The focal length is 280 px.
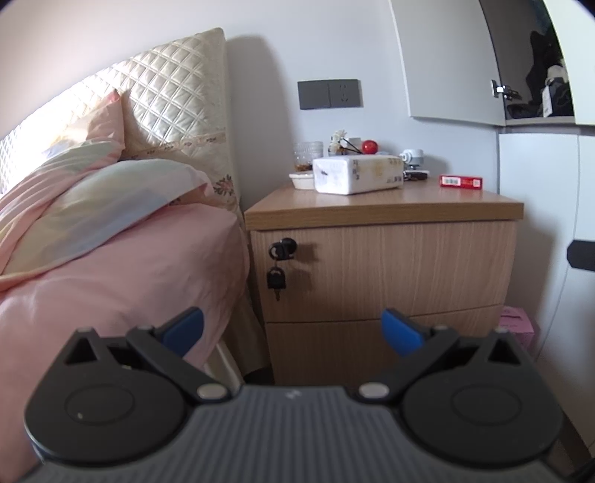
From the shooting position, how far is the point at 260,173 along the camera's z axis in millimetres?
778

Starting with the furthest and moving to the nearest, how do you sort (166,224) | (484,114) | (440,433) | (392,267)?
(484,114), (166,224), (392,267), (440,433)

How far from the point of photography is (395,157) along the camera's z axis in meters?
0.45

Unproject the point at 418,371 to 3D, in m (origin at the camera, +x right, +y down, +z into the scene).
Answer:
(0.034, 0.035, 0.066)

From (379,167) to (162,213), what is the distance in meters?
0.39

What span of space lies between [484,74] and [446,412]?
98.0 cm

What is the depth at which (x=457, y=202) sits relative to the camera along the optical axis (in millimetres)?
314

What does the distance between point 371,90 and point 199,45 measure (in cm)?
50.0

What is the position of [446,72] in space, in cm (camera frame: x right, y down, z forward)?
(45.5, -52.5, 61.1)

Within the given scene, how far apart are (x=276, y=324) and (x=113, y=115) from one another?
683 mm

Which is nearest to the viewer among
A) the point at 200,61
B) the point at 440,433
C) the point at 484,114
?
the point at 440,433

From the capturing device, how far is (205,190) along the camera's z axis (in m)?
0.52

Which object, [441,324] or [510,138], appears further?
[510,138]

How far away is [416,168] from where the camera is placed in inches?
27.10

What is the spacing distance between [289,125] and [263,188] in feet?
0.66

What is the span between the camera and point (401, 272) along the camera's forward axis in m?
0.36

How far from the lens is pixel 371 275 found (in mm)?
365

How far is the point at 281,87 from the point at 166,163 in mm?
434

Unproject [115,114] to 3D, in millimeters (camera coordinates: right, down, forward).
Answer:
(-492, -361, 567)

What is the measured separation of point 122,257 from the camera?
0.969ft

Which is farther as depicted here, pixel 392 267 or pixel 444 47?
pixel 444 47

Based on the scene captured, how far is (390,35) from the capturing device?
2.007ft

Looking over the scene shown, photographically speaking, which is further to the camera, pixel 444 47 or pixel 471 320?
pixel 444 47
